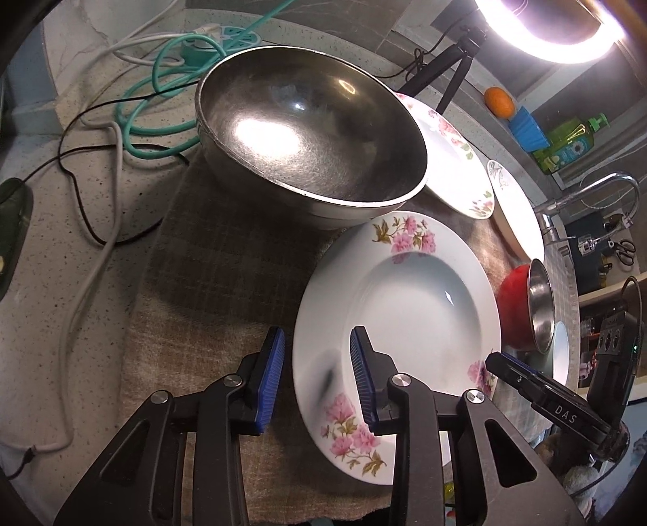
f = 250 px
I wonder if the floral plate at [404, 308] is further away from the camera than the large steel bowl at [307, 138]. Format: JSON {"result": true}
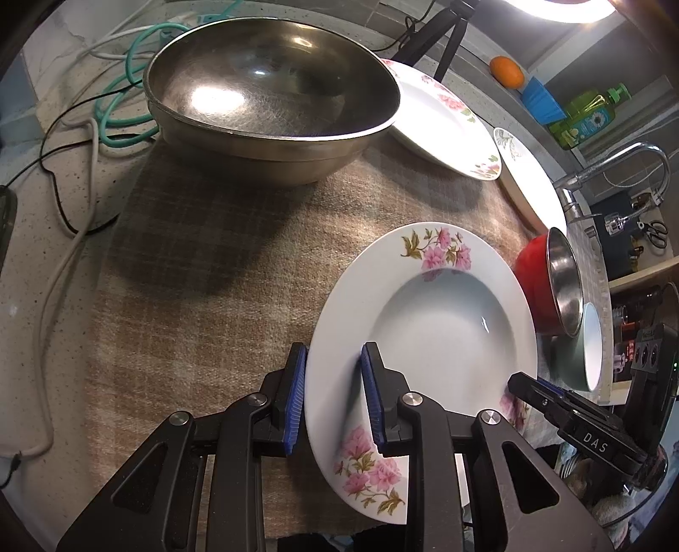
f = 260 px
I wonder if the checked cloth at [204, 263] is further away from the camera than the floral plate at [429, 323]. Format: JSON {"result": false}
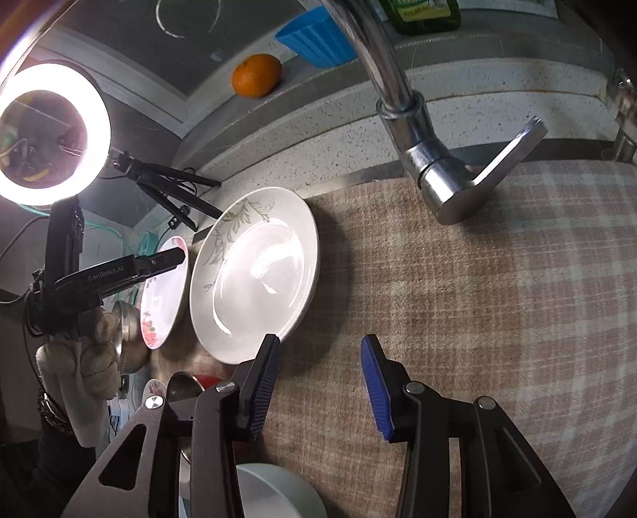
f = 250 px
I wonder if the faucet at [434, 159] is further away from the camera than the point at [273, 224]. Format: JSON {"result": false}
